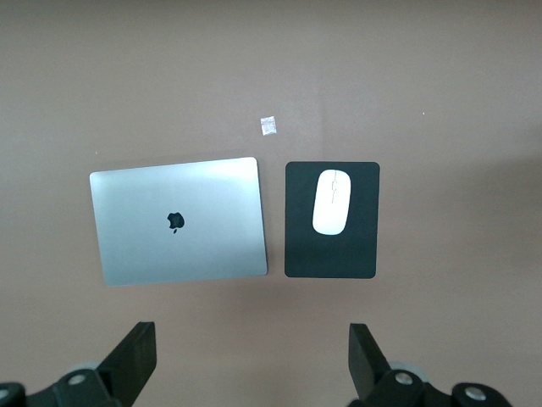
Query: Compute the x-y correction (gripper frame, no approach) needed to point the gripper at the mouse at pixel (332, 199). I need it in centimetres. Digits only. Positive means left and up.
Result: [-11.3, 3.9]
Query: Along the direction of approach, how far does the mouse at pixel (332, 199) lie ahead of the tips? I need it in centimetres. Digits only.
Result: 41.8
